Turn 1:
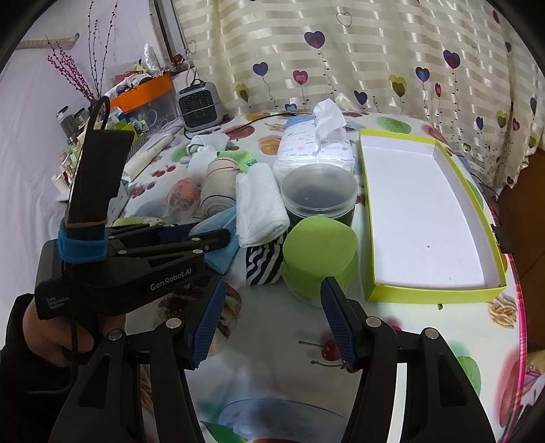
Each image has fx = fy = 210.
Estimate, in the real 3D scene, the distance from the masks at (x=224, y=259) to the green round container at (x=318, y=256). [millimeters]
roughly 102 mm

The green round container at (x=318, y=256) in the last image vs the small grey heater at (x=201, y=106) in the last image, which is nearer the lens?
Going with the green round container.

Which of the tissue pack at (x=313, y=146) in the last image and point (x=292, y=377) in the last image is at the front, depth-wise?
Point (x=292, y=377) in the last image, I think.

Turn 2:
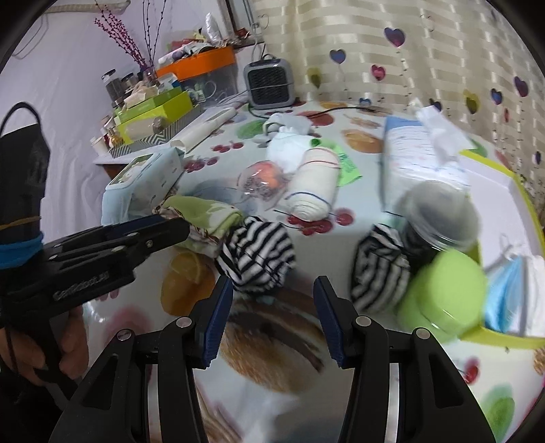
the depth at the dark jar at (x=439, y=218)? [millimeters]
It's roughly 115 mm from the lens.

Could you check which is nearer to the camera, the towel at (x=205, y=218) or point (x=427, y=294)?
point (x=427, y=294)

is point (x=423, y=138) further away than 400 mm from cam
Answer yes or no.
No.

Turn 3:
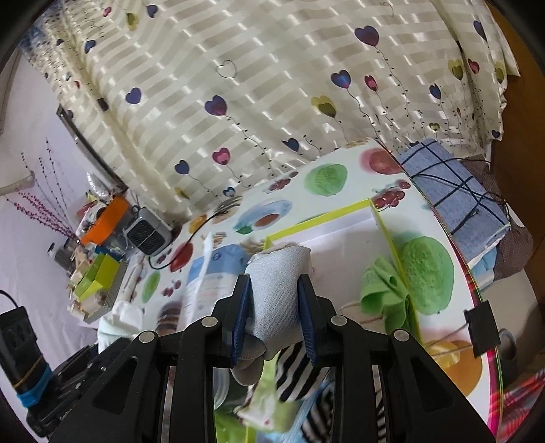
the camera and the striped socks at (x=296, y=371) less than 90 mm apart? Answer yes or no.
No.

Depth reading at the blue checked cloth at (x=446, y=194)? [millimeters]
Roughly 370 mm.

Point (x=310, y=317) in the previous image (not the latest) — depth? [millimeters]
Maybe 151 mm.

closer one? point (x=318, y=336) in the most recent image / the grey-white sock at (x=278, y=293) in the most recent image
Point (x=318, y=336) in the most recent image is the nearer one.

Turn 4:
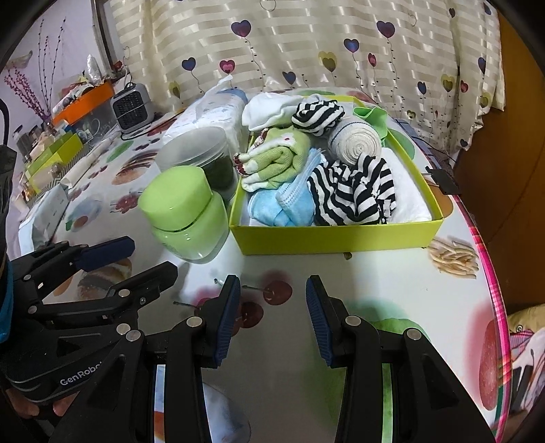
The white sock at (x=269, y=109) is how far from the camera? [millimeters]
176 mm, roughly.

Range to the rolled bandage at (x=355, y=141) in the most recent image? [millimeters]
Maybe 149 mm.

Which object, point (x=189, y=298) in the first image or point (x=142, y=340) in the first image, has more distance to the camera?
Point (x=189, y=298) in the first image is further.

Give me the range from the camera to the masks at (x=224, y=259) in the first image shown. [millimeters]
199 mm or so.

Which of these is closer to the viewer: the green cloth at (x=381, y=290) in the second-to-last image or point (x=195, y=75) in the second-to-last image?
the green cloth at (x=381, y=290) in the second-to-last image

